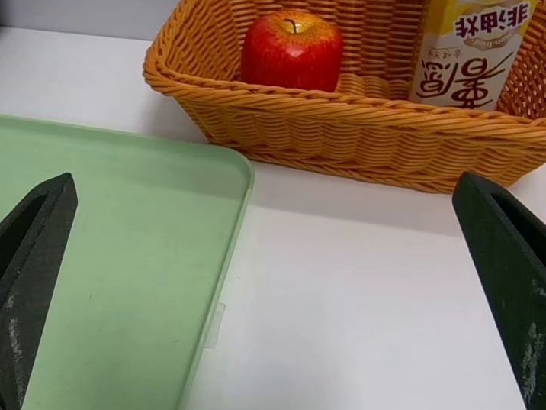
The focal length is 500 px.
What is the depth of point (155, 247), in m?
0.345
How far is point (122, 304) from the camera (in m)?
0.314
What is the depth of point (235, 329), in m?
0.302
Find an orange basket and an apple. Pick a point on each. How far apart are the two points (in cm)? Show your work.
Orange basket: pixel (354, 133), depth: about 33.0 cm
Apple: pixel (293, 41), depth: about 36.1 cm
Offset in the image plane: about 8.0 cm
Depth offset = 36.1 - 33.0 = 3.1 cm
Straight-line distance = sqrt(offset in the image plane^2 + depth offset^2) = sqrt(8.0^2 + 3.1^2) = 8.6 cm
